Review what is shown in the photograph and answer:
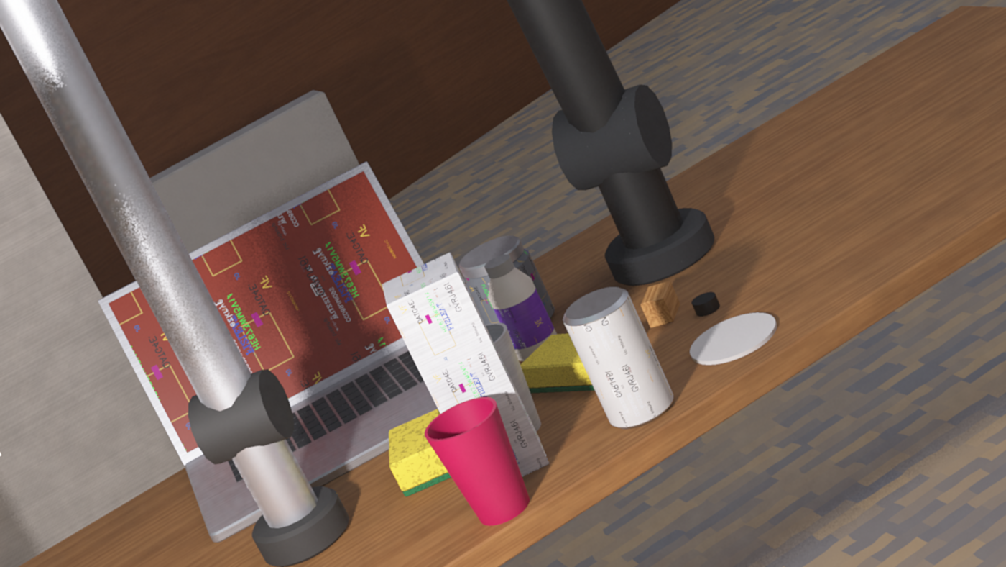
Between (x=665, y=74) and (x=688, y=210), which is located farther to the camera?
(x=665, y=74)

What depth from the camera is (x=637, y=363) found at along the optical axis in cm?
165.5

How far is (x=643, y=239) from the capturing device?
1.993 m

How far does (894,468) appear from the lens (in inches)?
103.70

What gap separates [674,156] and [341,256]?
7.742 ft

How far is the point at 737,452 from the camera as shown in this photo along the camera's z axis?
2.885 metres

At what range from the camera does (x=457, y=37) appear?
17.301ft

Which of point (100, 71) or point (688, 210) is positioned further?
point (100, 71)

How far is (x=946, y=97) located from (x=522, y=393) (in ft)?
2.340

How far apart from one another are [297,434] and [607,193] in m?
0.439

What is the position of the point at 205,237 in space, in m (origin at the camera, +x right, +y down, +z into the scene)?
(-0.567, -0.088, 3.400)

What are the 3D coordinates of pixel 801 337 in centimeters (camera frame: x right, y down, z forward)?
(28.5, 5.1, 170.4)

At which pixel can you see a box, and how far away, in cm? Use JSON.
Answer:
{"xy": [458, 350], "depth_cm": 164.2}

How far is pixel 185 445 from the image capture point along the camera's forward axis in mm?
2070

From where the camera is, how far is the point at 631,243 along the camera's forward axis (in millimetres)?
2003

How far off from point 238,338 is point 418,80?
316.3 cm

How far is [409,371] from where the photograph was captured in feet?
6.648

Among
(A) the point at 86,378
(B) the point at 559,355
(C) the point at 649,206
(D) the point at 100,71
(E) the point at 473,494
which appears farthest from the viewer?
(D) the point at 100,71

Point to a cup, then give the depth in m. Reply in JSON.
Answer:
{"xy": [480, 459], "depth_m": 1.589}
